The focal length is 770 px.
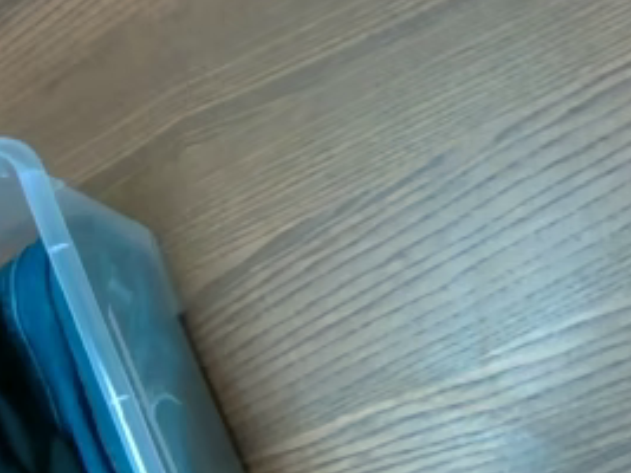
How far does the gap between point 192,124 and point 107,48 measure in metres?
0.092

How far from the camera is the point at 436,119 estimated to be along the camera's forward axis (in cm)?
46.4

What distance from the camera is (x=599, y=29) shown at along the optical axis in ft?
1.439

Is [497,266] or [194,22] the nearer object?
[497,266]

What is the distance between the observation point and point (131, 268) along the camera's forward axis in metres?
0.460

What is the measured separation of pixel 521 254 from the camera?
434 mm

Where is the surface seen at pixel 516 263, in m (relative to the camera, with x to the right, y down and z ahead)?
(0.116, 0.016, 0.434)

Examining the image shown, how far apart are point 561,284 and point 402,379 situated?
0.106 meters

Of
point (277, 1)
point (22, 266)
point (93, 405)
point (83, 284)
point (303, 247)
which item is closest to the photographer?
point (83, 284)

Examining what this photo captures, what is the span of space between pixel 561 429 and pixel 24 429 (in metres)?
0.288

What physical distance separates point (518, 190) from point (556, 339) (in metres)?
0.088

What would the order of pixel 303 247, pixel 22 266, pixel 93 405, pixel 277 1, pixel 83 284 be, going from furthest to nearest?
pixel 277 1 → pixel 303 247 → pixel 22 266 → pixel 93 405 → pixel 83 284

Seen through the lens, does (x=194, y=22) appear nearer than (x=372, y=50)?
No

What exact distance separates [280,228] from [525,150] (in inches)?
6.24

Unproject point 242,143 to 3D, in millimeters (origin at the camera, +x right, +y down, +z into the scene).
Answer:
(-47, -61, 507)

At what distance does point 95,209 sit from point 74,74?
5.92 inches

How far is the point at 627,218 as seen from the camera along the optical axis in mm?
417

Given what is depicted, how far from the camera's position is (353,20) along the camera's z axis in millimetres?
493

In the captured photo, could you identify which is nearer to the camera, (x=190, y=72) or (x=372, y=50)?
(x=372, y=50)

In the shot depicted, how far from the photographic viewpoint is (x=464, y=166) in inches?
17.87

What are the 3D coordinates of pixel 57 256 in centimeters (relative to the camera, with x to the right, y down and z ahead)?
(-12.4, 1.0, 38.0)

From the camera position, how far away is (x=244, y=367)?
0.482 metres

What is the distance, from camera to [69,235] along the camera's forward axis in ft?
1.258
